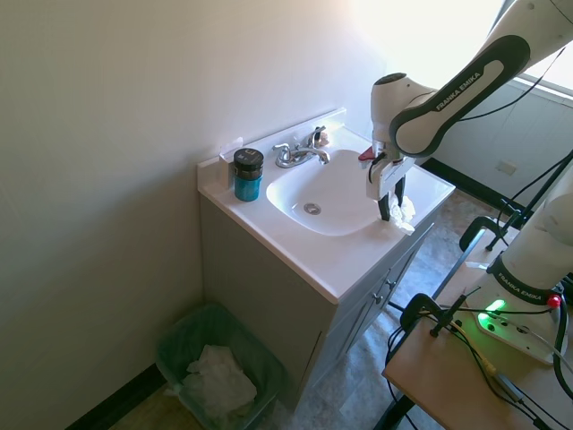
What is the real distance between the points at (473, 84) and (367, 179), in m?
0.289
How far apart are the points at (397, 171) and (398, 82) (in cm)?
21.4
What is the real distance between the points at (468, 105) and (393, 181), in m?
0.280
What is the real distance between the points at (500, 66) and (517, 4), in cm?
9.5
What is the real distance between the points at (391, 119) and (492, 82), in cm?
21.5
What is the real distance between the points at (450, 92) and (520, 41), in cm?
11.2
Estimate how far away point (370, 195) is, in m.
0.813
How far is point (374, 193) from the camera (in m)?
0.801
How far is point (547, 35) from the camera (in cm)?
51.8
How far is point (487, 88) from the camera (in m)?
0.563
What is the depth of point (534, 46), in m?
0.526
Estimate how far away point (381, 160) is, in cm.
80.3
